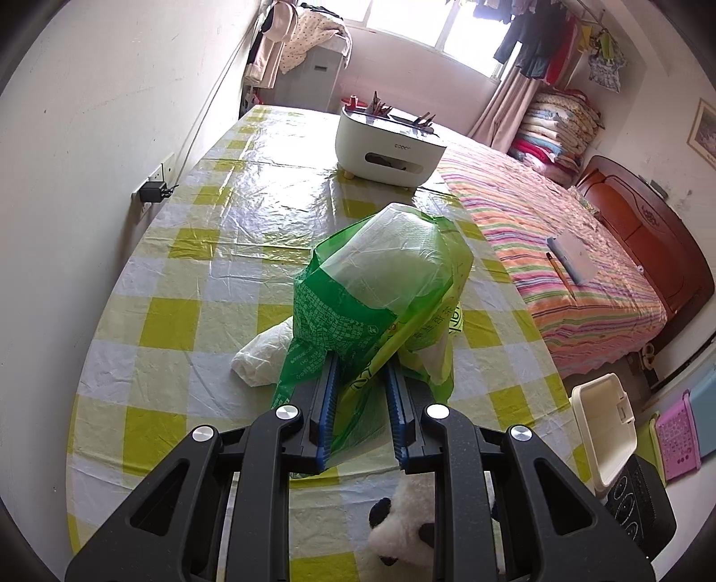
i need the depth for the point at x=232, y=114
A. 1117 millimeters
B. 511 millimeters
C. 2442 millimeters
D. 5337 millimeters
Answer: A.
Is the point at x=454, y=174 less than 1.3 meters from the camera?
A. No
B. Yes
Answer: B.
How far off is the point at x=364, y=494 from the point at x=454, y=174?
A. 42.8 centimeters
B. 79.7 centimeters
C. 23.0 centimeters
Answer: B.
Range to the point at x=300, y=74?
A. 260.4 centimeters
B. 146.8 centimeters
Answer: B.
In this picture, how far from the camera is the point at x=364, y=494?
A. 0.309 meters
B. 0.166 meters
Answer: B.
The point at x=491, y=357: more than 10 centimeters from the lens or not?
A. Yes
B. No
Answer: A.
